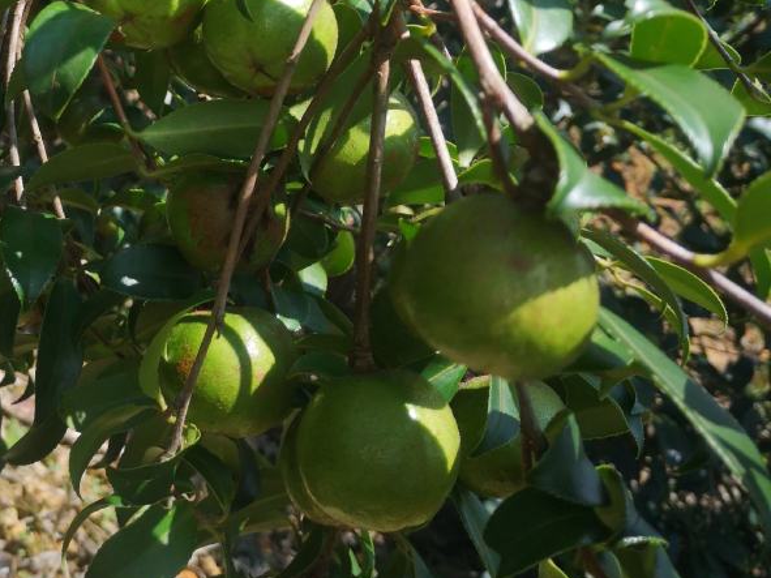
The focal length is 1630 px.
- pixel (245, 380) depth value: 0.394 m.
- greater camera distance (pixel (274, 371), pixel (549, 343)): Pixel (274, 371).
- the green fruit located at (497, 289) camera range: 0.321 m.
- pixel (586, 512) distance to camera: 0.339 m.
